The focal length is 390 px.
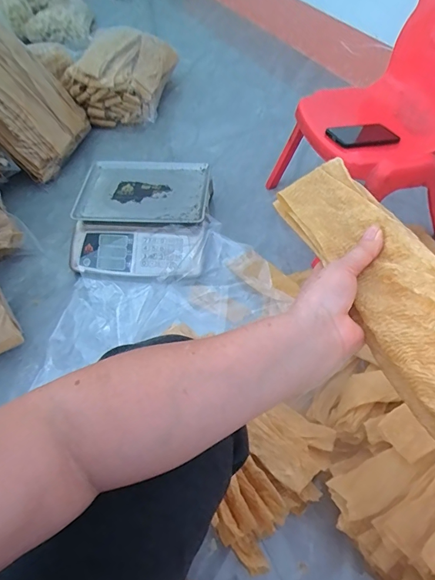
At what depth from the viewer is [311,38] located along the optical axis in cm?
167.5

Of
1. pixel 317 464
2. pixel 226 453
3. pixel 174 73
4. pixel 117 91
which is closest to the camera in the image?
pixel 226 453

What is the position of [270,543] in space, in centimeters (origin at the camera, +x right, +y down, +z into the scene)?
(8.8, 42.2, 64.3)

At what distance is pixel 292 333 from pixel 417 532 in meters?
0.443

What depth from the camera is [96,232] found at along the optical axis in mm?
992

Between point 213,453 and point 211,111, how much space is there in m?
1.367

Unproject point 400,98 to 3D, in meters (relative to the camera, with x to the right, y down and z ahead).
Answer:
(0.462, -0.484, 0.998)

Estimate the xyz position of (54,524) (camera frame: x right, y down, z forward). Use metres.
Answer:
(-0.110, 0.159, 0.260)

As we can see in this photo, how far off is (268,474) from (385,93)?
95.0 cm

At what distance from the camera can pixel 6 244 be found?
1.005m

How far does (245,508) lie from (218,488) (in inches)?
11.26

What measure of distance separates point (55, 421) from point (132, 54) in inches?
55.78

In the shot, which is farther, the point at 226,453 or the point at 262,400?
the point at 226,453

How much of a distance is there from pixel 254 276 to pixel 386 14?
1136 mm

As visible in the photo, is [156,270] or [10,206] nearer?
[156,270]

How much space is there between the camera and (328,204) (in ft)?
1.320

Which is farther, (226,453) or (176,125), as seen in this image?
(176,125)

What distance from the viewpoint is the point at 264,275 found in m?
0.880

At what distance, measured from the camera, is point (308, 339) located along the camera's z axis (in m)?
0.306

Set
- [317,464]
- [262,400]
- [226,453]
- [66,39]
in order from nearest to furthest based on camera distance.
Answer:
[262,400], [226,453], [317,464], [66,39]

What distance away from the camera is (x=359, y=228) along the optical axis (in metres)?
0.382

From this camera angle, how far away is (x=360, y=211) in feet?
1.260

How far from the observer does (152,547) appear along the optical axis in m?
0.326
